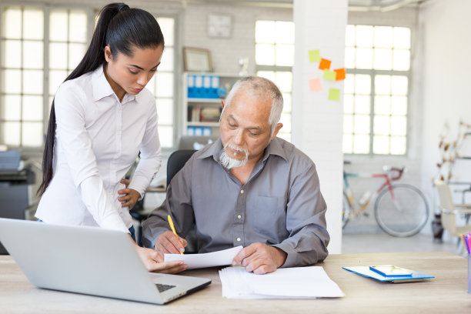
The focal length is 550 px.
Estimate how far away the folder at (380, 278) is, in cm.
146.2
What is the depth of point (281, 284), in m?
1.371
